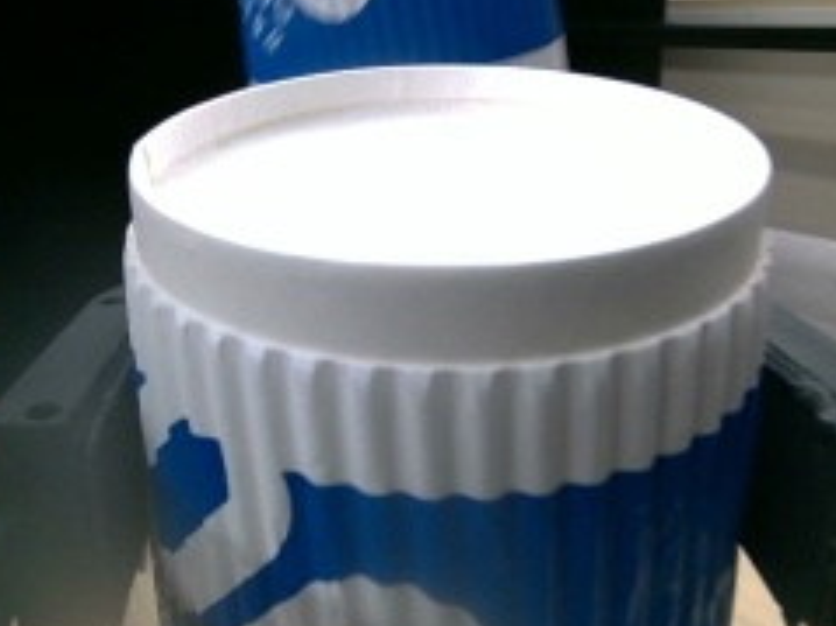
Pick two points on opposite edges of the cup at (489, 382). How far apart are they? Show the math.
Actual size: about 5.5 cm
Edges: (141, 382), (757, 382)
Size in the image = 757 - 141 = 616 px
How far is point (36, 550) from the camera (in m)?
0.070
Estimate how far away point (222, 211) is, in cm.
6.4
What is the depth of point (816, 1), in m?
1.423
